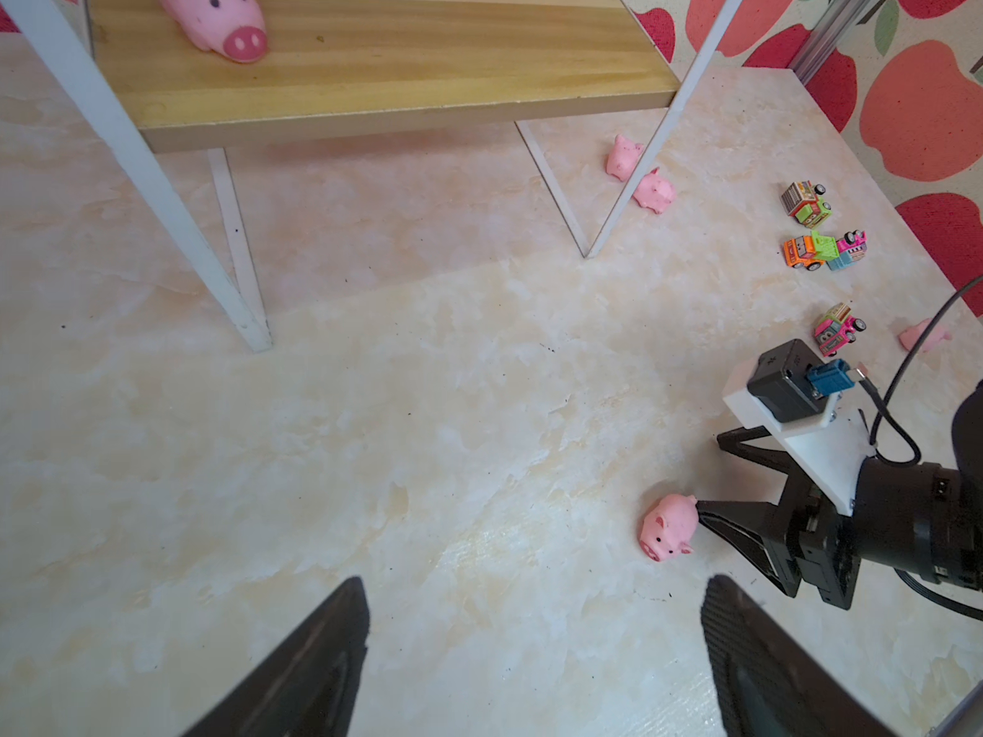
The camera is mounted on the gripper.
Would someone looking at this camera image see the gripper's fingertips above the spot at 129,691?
yes

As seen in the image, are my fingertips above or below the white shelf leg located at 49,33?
below

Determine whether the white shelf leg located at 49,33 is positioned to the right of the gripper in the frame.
no

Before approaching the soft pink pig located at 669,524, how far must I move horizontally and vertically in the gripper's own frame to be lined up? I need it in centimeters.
9 cm right, 14 cm down

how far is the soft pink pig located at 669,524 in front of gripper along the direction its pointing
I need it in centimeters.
15 cm

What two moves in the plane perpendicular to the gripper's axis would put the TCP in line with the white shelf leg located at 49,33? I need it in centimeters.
14 cm left, 11 cm up

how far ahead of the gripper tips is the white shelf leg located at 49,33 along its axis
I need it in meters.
0.09 m

